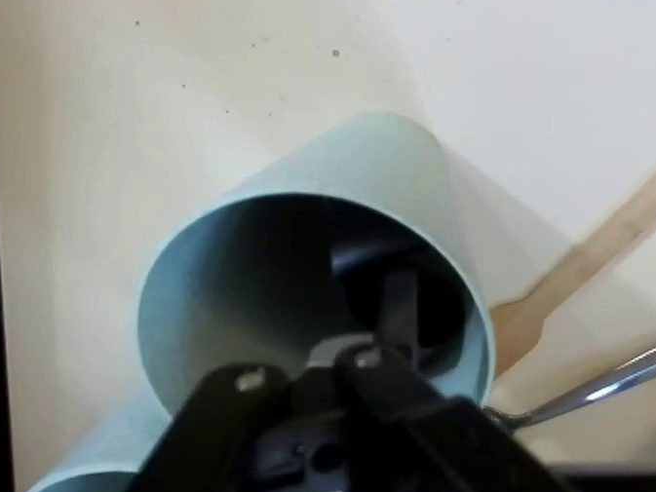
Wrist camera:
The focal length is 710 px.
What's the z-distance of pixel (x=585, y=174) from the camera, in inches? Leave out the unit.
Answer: 10.6
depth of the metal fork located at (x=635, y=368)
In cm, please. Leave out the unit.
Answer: 29.8
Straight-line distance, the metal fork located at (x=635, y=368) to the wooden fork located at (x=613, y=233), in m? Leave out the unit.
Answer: 0.065
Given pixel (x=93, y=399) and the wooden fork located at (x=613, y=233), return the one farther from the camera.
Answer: pixel (x=93, y=399)
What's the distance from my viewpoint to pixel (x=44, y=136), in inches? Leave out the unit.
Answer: 12.6
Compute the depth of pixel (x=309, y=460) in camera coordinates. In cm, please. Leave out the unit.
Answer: 11.7
